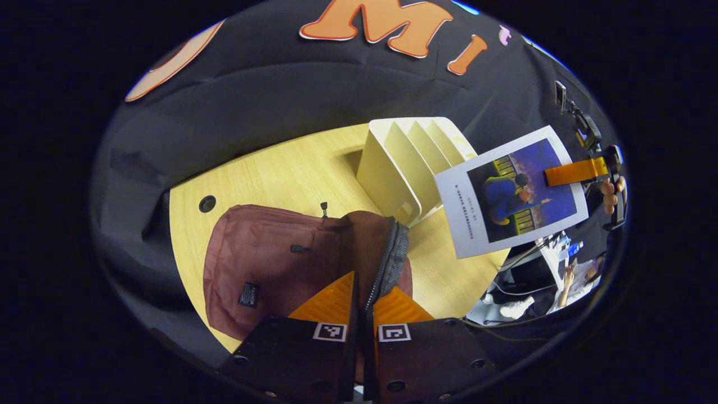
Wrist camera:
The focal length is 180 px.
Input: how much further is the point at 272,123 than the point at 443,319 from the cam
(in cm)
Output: The gap is 31.1 cm.
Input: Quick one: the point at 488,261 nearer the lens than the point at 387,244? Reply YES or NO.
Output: NO
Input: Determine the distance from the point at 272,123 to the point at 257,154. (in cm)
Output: Straight line: 13.6 cm.
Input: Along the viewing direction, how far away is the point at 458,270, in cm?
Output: Approximately 41.0 cm.
